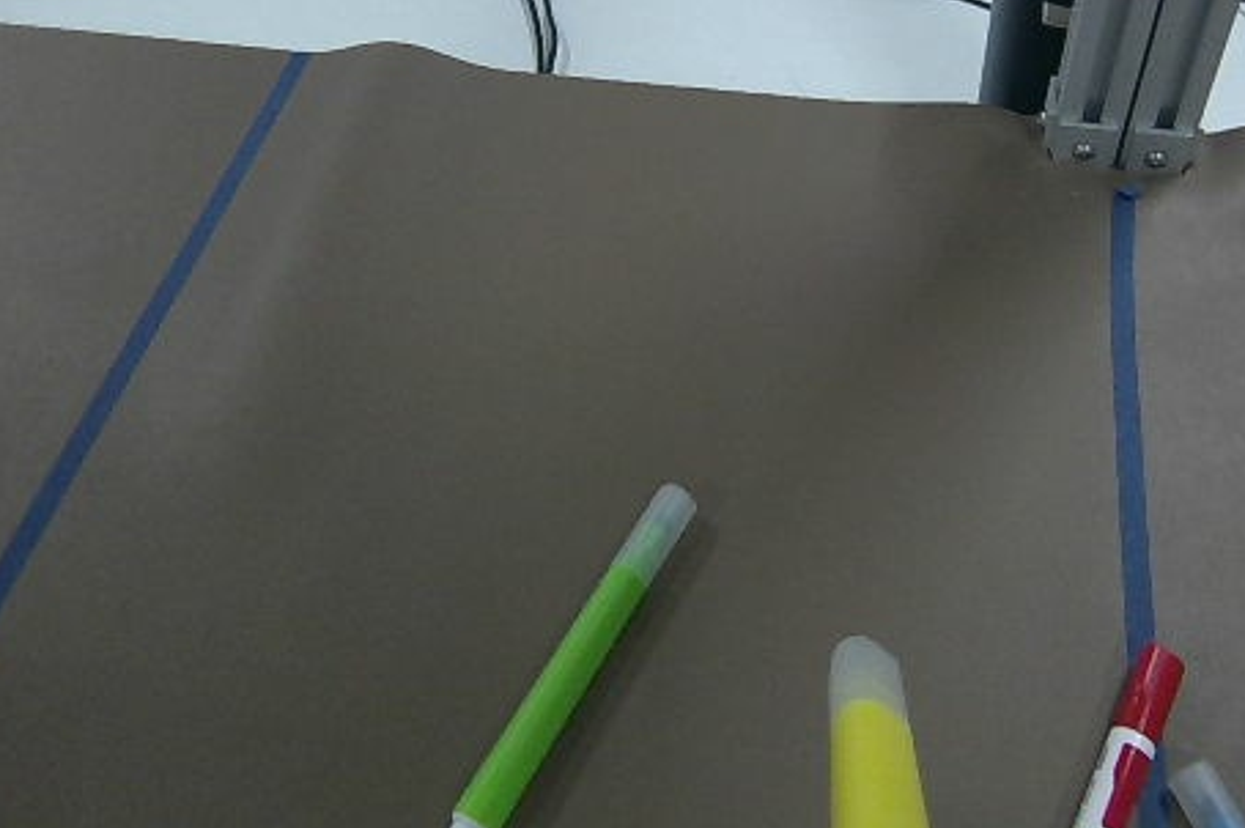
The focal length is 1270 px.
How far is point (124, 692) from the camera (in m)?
0.42
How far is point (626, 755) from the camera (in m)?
0.41
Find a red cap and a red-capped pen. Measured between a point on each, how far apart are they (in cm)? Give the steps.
Red cap: at (1155, 675), depth ≈ 42.0 cm
Red-capped pen: at (1125, 763), depth ≈ 40.1 cm
Difference in the image plane ≈ 2.6 cm
Depth difference = 42.0 − 40.1 = 1.9 cm
Distance = √(difference in the image plane² + depth difference²) = √(2.6² + 1.9²) = 3.2 cm
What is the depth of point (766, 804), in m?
0.40
